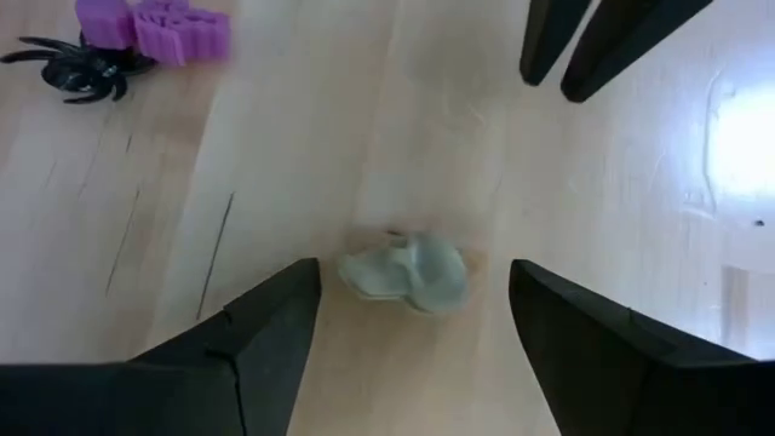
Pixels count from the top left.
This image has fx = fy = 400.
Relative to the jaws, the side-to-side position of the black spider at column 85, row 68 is 8.7 centimetres to the left.
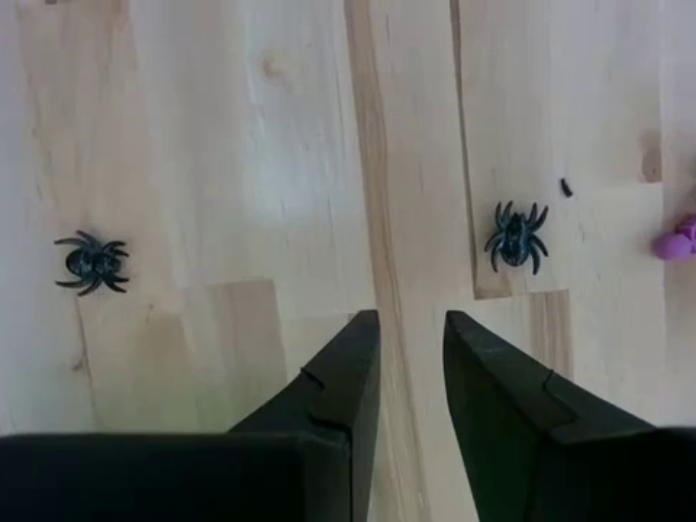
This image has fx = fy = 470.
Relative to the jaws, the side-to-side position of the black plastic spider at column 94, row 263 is 13.1 centimetres to the left.
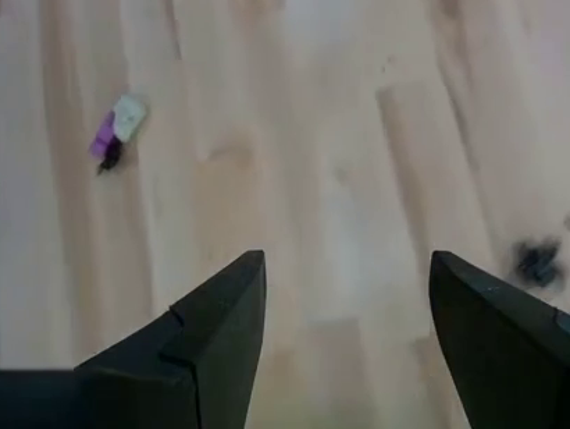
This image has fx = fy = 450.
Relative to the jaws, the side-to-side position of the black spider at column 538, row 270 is 11.3 centimetres to the right.
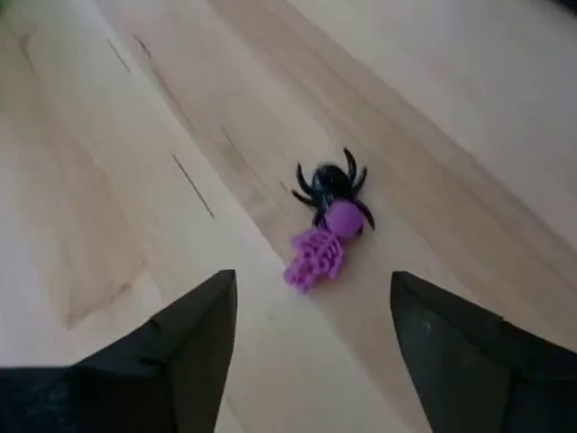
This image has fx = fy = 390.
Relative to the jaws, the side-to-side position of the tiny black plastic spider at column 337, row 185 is 1.0 centimetres to the right.
